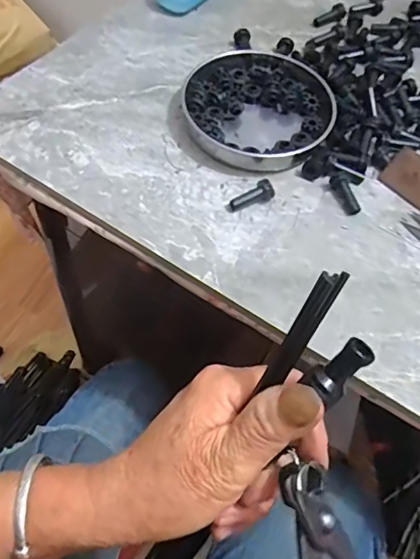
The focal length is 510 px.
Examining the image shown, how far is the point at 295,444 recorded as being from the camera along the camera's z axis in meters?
0.251

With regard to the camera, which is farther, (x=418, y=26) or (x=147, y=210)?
(x=418, y=26)

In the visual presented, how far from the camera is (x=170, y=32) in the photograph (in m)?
0.558

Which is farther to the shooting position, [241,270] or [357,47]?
[357,47]

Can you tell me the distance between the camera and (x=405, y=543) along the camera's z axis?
3.385 ft

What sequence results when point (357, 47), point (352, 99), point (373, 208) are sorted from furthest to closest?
point (357, 47) > point (352, 99) > point (373, 208)

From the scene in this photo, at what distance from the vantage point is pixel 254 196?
1.411ft

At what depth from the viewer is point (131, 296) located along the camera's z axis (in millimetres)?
1031

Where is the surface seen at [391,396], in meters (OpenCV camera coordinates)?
(0.127, 0.081, 0.363)

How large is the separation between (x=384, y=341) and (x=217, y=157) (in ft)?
0.696

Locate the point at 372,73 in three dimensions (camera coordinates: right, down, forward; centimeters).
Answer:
(17.2, -21.9, 53.4)

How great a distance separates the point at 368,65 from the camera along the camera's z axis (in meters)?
0.538

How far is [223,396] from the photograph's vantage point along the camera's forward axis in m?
0.246

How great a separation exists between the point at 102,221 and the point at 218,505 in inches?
10.03

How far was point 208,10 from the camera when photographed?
581 mm

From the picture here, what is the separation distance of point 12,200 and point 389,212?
391mm

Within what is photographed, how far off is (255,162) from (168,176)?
7.9 centimetres

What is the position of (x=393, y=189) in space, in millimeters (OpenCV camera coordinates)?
(168, -82, 464)

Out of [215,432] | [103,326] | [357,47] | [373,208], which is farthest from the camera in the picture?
[103,326]

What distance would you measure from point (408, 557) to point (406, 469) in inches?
6.30

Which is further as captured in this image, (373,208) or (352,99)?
(352,99)

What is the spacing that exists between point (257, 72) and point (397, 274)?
0.246 m

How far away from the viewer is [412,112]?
50.5 cm
